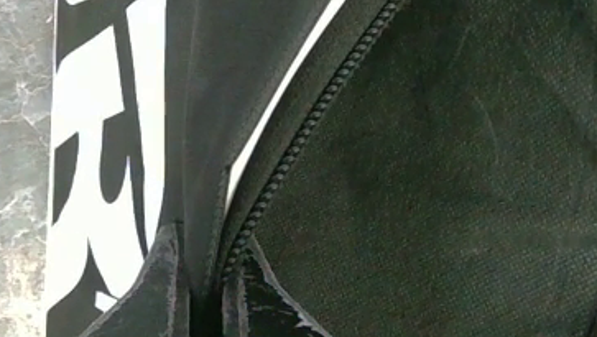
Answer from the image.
**Question:** What's the depth of point column 176, row 336 in this frame?
Options: 34.9 centimeters | 8.9 centimeters | 17.6 centimeters
**Answer:** 8.9 centimeters

**Question:** In this image, is point column 66, row 263 over 20 centimeters away from the camera?
Options: No | Yes
**Answer:** Yes

**Question:** Point column 35, row 229 is how far from the camera?
Options: 26.5 centimeters | 16.1 centimeters
**Answer:** 26.5 centimeters

**Question:** What's the z-distance of point column 50, row 153 from the camera?
Options: 52.1 centimeters | 26.9 centimeters
**Answer:** 26.9 centimeters

**Question:** Are the camera and point column 431, row 60 more than 60 centimeters apart?
Options: Yes | No
**Answer:** No

**Question:** I'd like to know the distance between point column 459, row 245 and point column 176, row 336.
Options: 20.9 centimeters | 11.3 centimeters
**Answer:** 20.9 centimeters

**Question:** Estimate the distance between the camera and point column 4, row 234.
Options: 16.7 centimeters | 26.3 centimeters | 41.4 centimeters
**Answer:** 26.3 centimeters

**Question:** If I'm looking through this camera, how far away is point column 459, row 245?
Options: 9.0 centimeters | 16.0 centimeters | 28.4 centimeters
**Answer:** 28.4 centimeters

